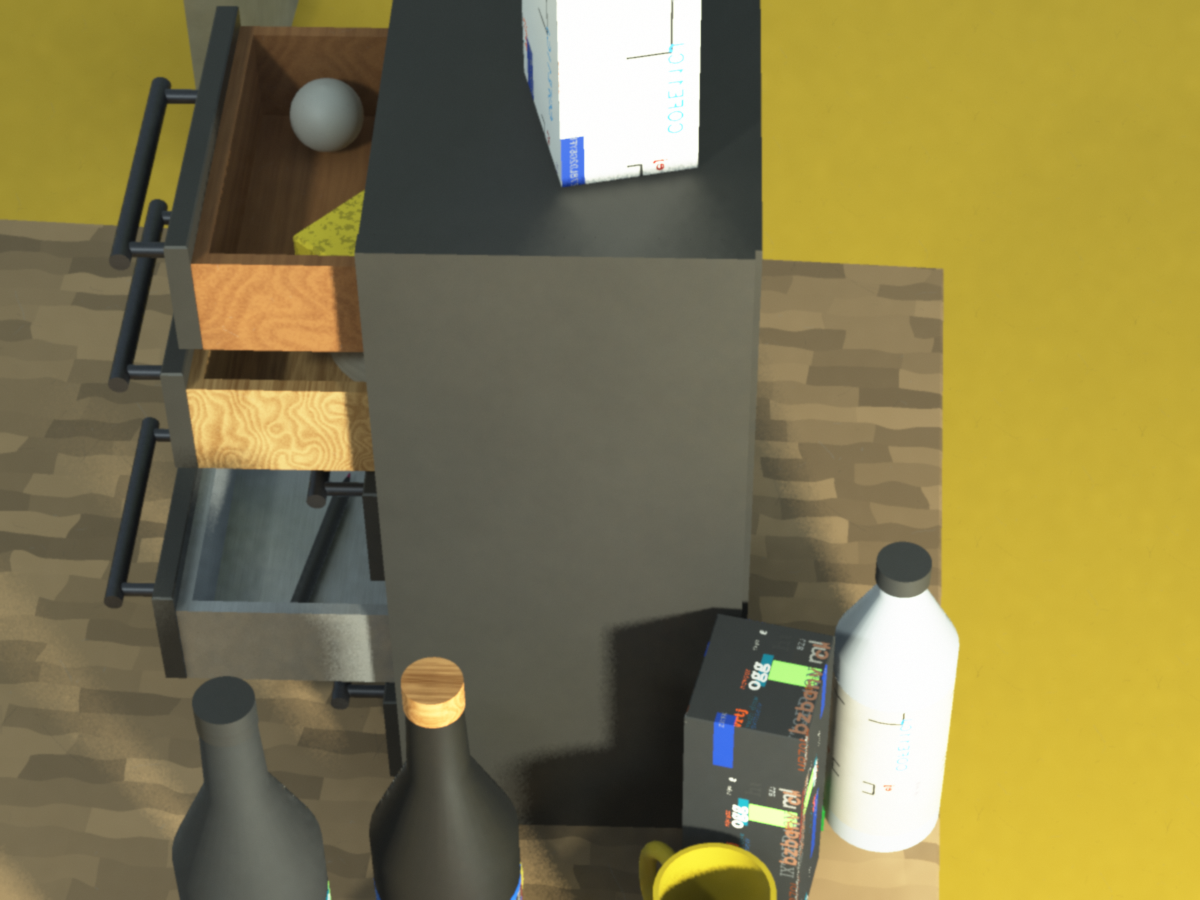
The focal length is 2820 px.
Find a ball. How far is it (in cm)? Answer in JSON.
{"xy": [326, 115], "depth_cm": 151.1}
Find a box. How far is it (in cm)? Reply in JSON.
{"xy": [760, 747], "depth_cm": 146.9}
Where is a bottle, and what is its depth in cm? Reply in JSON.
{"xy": [890, 707], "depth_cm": 155.7}
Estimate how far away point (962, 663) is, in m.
2.729
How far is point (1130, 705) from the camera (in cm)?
269.0
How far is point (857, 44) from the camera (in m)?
3.427
